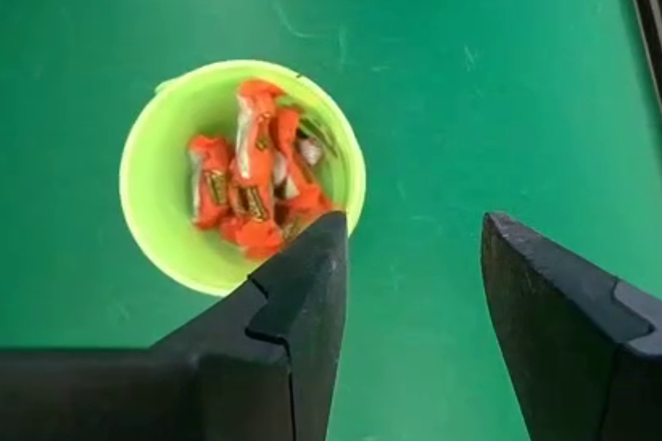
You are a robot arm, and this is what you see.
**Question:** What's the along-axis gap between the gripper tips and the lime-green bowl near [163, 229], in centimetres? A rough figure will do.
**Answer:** 21 cm

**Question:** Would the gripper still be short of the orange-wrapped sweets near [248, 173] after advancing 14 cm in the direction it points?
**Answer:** yes

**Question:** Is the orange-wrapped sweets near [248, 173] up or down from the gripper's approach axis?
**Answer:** down

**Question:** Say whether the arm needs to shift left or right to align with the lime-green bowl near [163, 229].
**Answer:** left

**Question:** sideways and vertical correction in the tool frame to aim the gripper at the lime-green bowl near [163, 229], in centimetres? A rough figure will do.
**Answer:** 15 cm left, 11 cm down

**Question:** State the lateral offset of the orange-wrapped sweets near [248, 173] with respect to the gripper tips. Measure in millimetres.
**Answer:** 100 mm left

